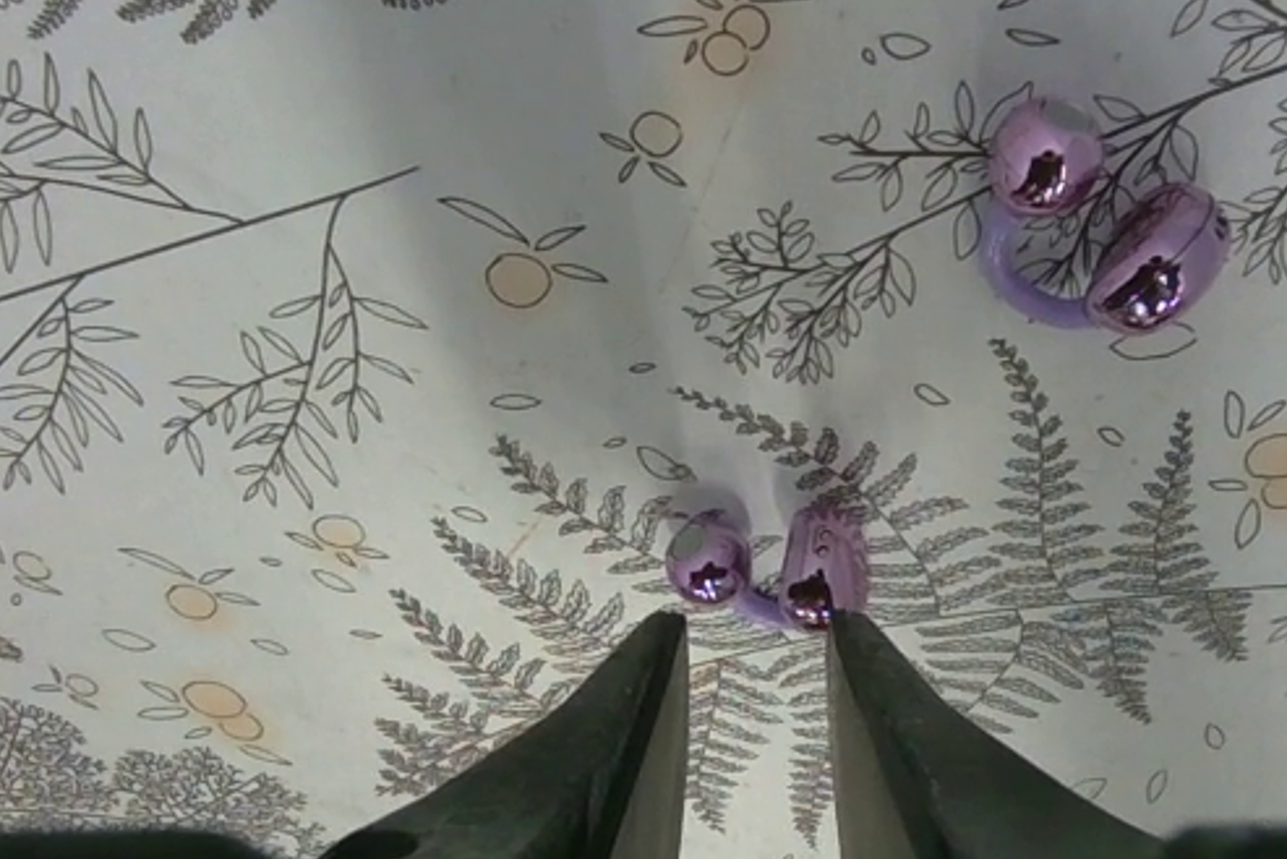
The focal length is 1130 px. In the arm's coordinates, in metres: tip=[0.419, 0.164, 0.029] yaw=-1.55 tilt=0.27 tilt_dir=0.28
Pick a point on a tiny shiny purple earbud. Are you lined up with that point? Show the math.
Tiny shiny purple earbud: at (700, 562)
Spot straight below the gripper: (768, 530)
Offset right in the image ≈ -0.009 m
Offset up in the image ≈ -0.003 m
Image right, in the arm's axes = (cos(yaw), sin(yaw)) = (cos(-1.55), sin(-1.55)) = (0.021, -1.000)
Image up, in the arm's axes = (-sin(yaw), cos(yaw)) = (1.000, 0.021)
Move = offset right * image right + offset up * image up = -0.009 * (0.021, -1.000) + (-0.003) * (1.000, 0.021) = (-0.003, 0.009) m
Goal = tip + move = (0.419, 0.164) + (-0.003, 0.009) = (0.416, 0.173) m
Distance to move = sqrt((-0.003)^2 + 0.009^2) = 0.009 m
Lined up (within 0.02 m)? 0.009 < 0.02, so yes
